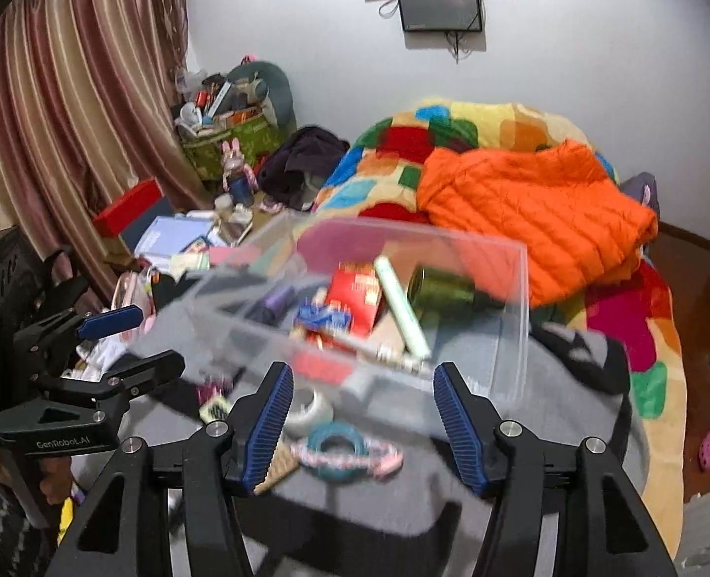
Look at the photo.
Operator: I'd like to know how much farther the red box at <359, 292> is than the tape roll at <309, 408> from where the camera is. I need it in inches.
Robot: 3.7
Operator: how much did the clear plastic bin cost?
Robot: i can't tell what the bin cost from a photo.
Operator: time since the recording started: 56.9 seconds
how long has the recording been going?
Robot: it's been going for 56.9 seconds.
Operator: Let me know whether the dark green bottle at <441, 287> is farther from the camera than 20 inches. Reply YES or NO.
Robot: NO
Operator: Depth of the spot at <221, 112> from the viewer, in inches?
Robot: 58.1
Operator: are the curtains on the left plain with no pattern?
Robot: no, the curtains on the left are striped.
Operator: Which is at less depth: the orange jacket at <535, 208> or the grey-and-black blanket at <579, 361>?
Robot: grey-and-black blanket
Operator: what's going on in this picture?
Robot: a gripper with blue-padded fingers is in front of a clear plastic bin of odds and ends on a grey and black cloth, with a colourful blanket, a puffy orange item and some clutter behind it.
